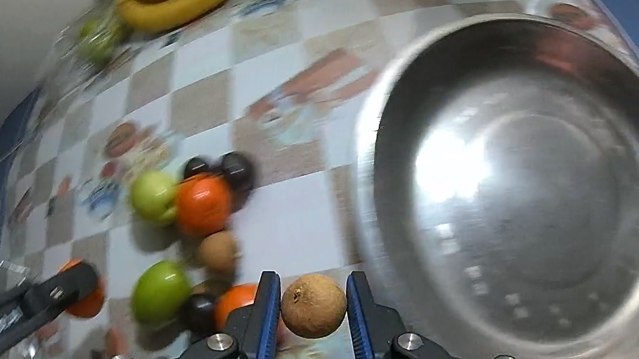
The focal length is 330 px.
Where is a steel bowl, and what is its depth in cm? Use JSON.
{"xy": [529, 214], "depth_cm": 15.4}
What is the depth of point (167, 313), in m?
0.175
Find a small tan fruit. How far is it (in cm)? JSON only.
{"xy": [315, 301], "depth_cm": 11.1}
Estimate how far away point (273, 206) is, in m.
0.204
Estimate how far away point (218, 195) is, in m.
0.188
